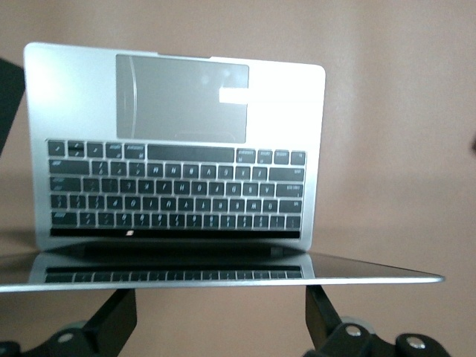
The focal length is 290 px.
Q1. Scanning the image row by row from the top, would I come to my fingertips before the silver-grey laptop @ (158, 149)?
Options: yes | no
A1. no

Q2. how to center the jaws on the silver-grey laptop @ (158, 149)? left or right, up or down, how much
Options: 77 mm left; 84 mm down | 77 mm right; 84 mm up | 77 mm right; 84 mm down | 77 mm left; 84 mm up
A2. 77 mm left; 84 mm up

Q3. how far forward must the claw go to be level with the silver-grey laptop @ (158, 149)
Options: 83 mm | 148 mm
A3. 148 mm

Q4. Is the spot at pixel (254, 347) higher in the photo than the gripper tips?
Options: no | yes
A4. no

